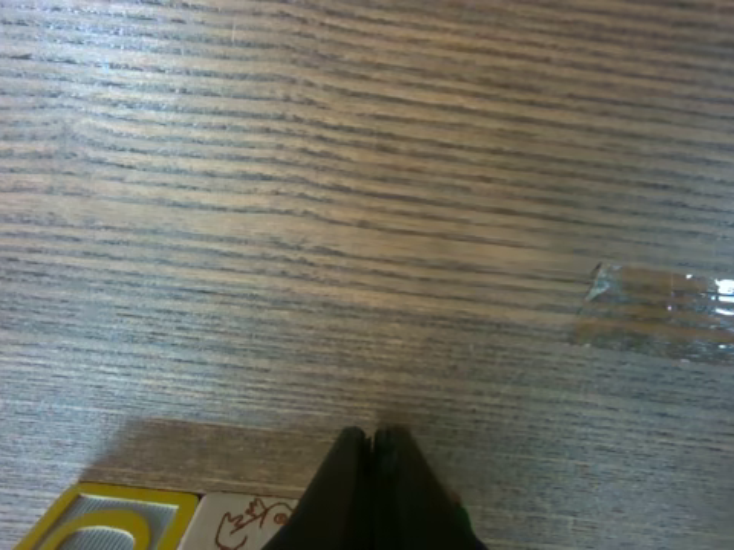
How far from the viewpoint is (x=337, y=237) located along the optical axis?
0.096 meters

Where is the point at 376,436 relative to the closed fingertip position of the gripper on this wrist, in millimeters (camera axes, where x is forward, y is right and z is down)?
(9, 1, 0)

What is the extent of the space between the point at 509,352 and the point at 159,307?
0.072m

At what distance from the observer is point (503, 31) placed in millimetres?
84

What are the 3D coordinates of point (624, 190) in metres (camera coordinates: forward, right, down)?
(0.091, 0.048, -0.016)

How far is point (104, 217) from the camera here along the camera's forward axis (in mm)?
97

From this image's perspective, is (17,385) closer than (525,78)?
No

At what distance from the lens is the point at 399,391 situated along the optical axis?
104mm

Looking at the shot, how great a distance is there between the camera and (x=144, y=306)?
101 mm

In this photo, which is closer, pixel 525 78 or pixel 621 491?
pixel 525 78

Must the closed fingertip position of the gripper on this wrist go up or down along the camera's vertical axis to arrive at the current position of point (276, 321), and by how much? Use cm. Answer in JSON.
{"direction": "up", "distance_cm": 2.5}

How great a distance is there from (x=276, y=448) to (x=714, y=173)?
0.103 m

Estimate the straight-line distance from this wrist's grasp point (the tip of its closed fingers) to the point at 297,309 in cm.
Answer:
3.2

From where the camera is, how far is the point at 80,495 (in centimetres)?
10.9

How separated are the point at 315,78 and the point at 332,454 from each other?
0.064 meters

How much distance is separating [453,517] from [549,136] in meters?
0.066

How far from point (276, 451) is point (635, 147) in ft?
0.311

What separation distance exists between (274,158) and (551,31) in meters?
0.053

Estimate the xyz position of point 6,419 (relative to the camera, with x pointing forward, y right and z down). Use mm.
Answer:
(110, -79, 32)

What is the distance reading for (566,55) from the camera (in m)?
0.085

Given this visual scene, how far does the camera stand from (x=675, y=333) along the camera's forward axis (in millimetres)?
98

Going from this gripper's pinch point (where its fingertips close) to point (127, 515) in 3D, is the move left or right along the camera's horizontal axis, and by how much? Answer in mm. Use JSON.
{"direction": "left", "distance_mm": 52}

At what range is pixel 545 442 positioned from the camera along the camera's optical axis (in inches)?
4.17

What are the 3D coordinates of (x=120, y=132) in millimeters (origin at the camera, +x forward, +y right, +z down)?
(92, -45, -26)
